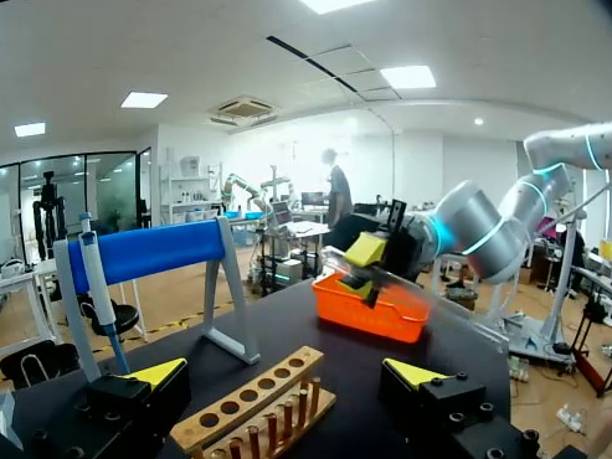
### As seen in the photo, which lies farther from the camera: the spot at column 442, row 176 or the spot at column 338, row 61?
The spot at column 442, row 176.

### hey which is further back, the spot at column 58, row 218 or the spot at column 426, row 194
The spot at column 426, row 194.

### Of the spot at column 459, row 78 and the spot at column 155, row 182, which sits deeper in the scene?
The spot at column 155, row 182.

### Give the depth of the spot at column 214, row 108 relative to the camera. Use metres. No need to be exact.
3.9 m.

